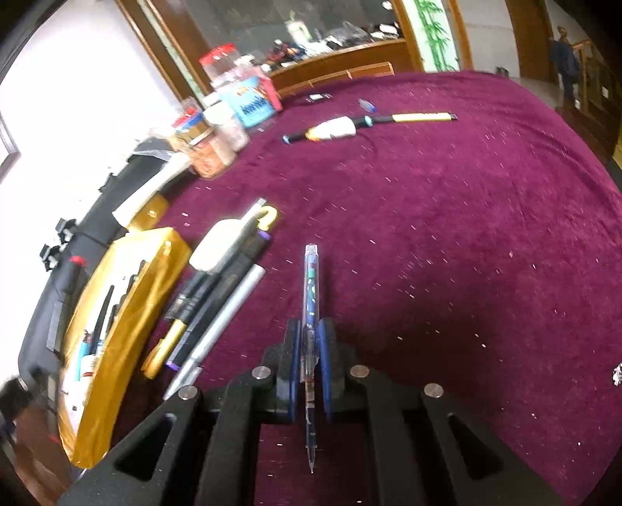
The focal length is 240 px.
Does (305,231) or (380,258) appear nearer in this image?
(380,258)

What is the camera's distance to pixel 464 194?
16.7cm

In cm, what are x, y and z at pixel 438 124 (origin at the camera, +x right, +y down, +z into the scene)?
(17.4, -18.4, 24.8)

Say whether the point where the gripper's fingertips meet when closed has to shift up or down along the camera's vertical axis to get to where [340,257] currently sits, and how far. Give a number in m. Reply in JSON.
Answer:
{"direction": "up", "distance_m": 0.039}

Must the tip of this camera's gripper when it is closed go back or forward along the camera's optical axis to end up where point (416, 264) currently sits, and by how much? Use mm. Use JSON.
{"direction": "forward", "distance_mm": 20}

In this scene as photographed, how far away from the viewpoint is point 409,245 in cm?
16.0

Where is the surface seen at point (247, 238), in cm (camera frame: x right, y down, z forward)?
(-5.5, -2.1, 20.5)

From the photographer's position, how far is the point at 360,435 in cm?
9.9

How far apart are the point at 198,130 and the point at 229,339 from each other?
354 mm

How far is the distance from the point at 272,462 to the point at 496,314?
0.16 metres

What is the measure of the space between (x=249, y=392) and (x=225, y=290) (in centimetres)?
12.8

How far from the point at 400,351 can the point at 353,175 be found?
183 millimetres

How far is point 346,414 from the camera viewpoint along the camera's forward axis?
0.207 feet

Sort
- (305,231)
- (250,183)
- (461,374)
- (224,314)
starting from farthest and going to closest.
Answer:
(250,183), (305,231), (224,314), (461,374)

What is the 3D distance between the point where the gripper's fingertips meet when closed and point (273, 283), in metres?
0.07

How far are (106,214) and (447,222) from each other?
150.0 cm

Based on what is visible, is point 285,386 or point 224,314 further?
point 224,314

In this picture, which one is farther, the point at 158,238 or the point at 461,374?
the point at 158,238

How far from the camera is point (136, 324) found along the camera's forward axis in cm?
19.2

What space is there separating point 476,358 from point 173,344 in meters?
0.22

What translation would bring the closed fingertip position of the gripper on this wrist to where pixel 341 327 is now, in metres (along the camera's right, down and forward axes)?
(0.018, 0.004, 0.014)

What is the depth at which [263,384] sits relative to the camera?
71mm

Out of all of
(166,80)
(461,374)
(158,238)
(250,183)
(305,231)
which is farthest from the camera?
(166,80)

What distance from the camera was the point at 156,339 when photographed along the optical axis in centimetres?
20.0

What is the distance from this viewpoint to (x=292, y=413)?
0.06m

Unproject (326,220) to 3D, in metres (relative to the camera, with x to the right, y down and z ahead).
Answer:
(0.015, -0.036, 0.209)

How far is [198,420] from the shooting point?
0.06 m
